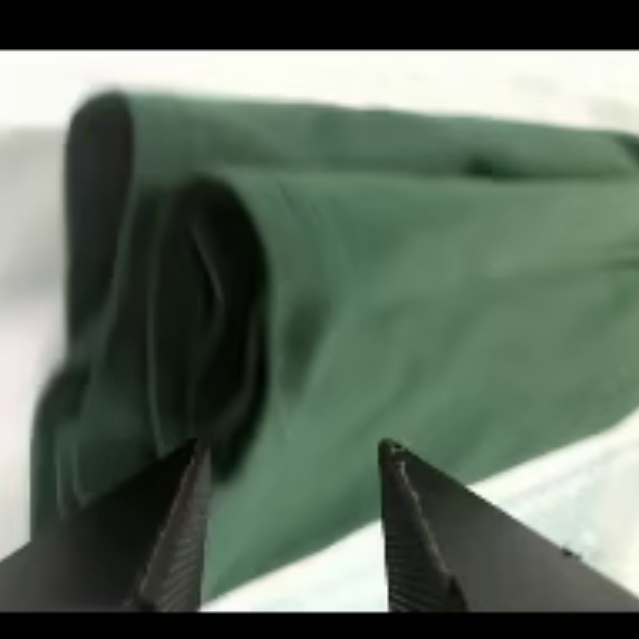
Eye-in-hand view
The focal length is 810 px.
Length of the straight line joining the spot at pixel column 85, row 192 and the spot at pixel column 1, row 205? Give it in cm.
About 1.8 centimeters apart.
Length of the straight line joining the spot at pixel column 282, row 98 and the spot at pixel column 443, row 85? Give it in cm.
About 7.6 centimeters apart.
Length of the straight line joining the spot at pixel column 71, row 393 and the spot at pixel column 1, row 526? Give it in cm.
About 4.0 centimeters apart.
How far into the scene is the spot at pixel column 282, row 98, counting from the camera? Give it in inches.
It's roughly 8.7 inches from the lens.
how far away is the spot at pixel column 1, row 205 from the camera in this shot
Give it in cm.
Around 17.3 centimeters.
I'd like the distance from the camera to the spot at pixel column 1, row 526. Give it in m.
About 0.199 meters.
